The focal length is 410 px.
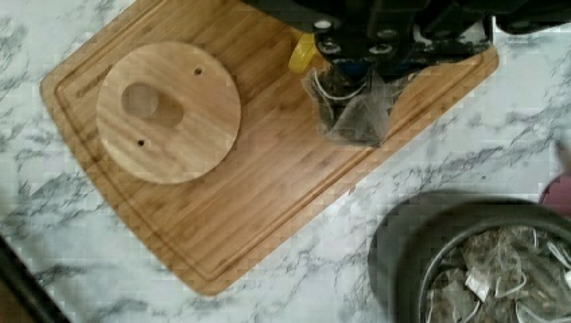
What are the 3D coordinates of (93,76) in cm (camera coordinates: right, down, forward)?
(-21.1, -8.7, 44.3)

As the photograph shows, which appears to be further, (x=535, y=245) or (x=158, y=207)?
(x=158, y=207)

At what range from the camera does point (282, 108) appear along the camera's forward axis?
1.399 ft

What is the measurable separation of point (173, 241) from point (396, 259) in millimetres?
229

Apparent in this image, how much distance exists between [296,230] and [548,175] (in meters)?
0.27

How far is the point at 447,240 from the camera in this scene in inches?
11.62

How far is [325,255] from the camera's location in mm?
439

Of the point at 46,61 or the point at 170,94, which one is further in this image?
the point at 46,61

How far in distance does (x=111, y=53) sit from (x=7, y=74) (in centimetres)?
12.2

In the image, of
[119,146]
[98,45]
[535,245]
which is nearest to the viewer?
[535,245]

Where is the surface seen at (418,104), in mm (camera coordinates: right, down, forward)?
(130, -55, 429)

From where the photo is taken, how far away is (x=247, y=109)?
427mm

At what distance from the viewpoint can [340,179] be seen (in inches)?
16.70

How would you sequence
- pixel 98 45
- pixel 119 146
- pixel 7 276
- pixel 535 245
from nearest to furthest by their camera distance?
1. pixel 535 245
2. pixel 7 276
3. pixel 119 146
4. pixel 98 45

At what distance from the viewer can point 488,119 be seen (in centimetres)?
43.7

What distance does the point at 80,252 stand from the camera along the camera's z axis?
0.45 meters

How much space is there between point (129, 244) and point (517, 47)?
462 mm

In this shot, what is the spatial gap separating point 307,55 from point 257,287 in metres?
0.24

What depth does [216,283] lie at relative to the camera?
0.42 m

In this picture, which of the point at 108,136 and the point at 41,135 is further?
the point at 41,135

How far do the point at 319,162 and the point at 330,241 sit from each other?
0.09 metres

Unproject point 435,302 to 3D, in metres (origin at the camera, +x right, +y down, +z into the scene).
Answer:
(0.100, 0.101, 0.291)

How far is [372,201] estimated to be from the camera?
43.9 centimetres
